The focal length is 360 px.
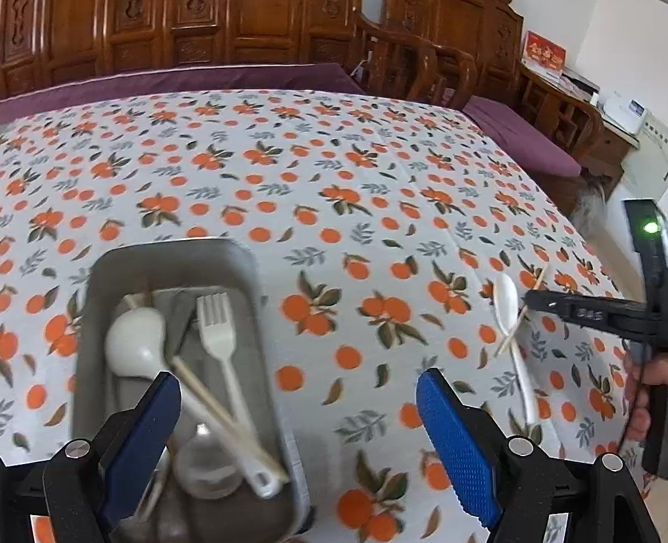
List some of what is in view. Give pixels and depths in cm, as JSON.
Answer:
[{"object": "white ladle", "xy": [135, 336], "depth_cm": 21.1}, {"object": "chopstick", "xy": [222, 413], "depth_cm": 20.7}, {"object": "white fork", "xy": [220, 333], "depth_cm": 25.0}, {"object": "metal tray", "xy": [243, 270], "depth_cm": 26.6}]

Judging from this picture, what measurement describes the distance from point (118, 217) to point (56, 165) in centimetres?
18.9

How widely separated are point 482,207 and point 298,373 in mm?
359

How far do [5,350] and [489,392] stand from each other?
41.7 cm

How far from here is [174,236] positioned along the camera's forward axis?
1.056 ft

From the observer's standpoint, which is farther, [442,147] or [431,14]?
[431,14]

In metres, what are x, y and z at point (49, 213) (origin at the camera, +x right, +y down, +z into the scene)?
(-0.322, -0.070, 0.309)

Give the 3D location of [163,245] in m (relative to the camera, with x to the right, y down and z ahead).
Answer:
(-0.126, -0.020, 0.243)

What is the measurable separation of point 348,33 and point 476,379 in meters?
1.286

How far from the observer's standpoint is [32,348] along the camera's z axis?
20.8cm

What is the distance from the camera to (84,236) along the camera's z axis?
0.981ft

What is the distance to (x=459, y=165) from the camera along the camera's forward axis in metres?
0.548

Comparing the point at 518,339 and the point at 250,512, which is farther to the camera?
the point at 518,339

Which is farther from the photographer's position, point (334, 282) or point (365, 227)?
point (365, 227)

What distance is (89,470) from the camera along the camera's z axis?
2.28 inches

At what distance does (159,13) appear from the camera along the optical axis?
34.85 inches

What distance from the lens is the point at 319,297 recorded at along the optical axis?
0.306 m

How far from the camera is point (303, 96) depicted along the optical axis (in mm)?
629
